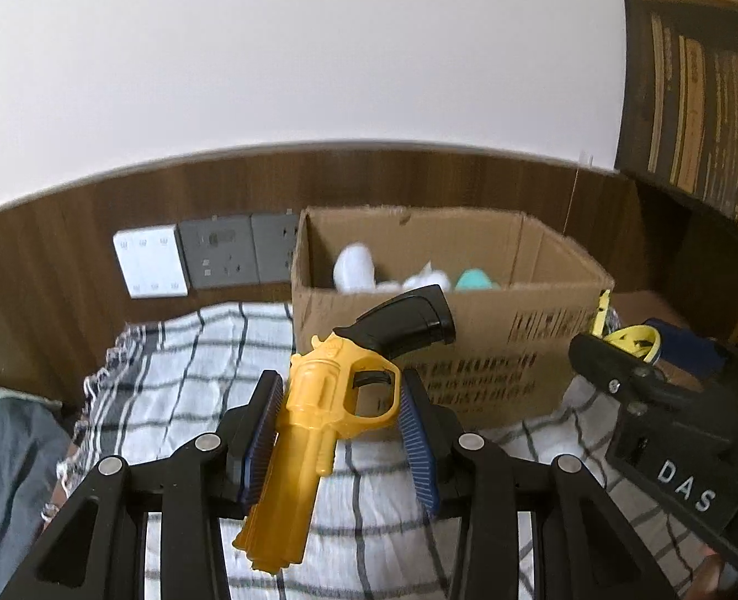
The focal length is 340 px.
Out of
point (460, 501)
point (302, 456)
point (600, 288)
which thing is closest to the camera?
point (460, 501)

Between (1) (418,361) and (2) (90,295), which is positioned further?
(2) (90,295)

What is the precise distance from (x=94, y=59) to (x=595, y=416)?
2.241 feet

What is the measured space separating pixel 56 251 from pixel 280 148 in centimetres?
33.9

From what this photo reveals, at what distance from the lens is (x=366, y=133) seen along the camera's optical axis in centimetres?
35.3

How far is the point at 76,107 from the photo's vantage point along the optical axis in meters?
0.25

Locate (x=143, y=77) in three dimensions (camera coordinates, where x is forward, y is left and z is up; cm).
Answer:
(25.9, 24.9, 25.5)

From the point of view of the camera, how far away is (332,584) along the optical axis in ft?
0.55

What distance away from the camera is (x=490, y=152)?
14.19 inches

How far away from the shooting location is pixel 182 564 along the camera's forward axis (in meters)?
0.04

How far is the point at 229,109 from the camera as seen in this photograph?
1.011 ft

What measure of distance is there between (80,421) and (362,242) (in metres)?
0.36

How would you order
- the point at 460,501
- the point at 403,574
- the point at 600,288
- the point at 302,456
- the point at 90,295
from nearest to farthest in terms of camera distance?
the point at 460,501 → the point at 302,456 → the point at 403,574 → the point at 600,288 → the point at 90,295

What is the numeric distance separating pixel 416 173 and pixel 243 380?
0.28 metres

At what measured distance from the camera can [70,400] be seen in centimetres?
46.3

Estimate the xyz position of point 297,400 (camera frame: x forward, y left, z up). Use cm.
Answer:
(10.4, 2.2, -3.2)

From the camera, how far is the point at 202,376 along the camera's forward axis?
30.9 centimetres

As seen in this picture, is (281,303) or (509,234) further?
(281,303)

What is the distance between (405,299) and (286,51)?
0.32 m

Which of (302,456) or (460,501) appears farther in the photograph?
(302,456)

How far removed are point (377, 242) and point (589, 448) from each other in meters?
0.29

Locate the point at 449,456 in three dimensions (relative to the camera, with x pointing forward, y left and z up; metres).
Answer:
(0.073, -0.019, -0.037)

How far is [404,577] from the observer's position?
0.17 metres
